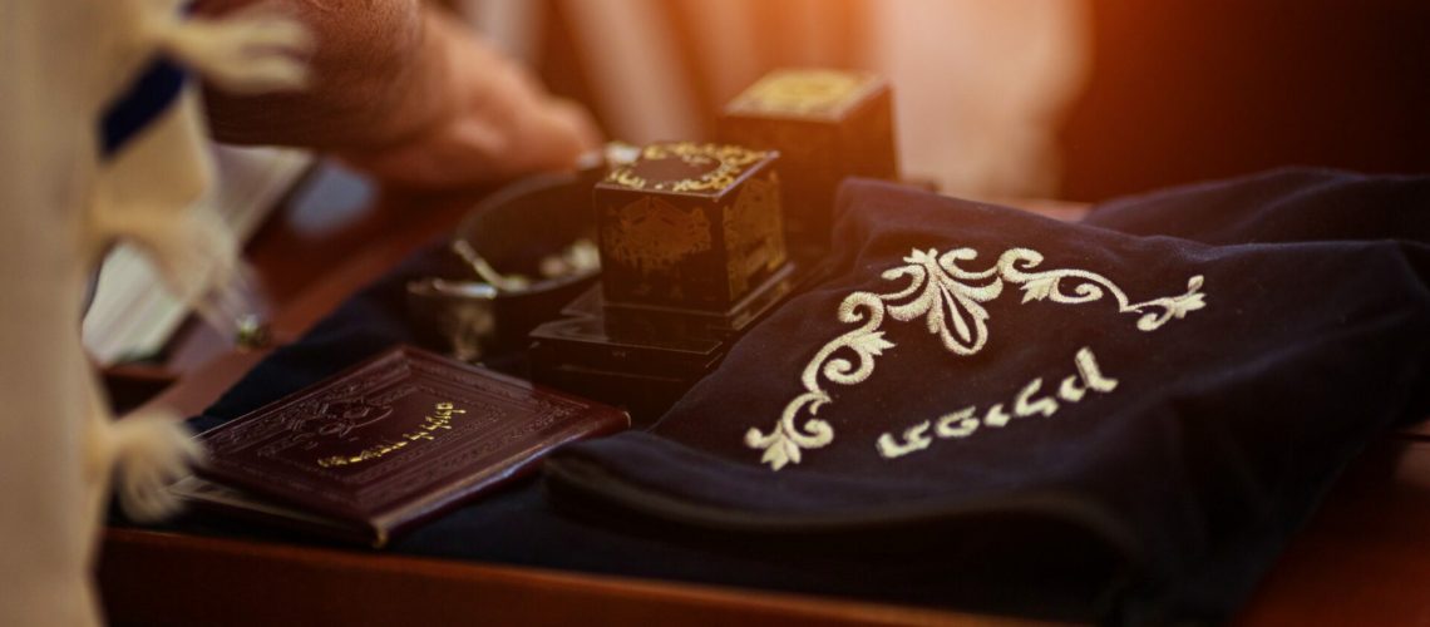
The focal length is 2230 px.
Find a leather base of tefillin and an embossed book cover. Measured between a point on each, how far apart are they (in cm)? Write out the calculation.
Leather base of tefillin: pixel (646, 345), depth ≈ 66.2 cm
Embossed book cover: pixel (386, 445), depth ≈ 63.2 cm
Gap in the image plane ≈ 7.8 cm
Depth gap = 66.2 - 63.2 = 3.0 cm
Total distance = √(gap in the image plane² + depth gap²) = √(7.8² + 3.0²) = 8.4 cm
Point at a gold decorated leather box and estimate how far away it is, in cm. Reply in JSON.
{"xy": [690, 227], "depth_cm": 65.8}
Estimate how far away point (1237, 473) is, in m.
0.56
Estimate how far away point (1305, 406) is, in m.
0.56
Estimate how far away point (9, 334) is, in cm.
50.4
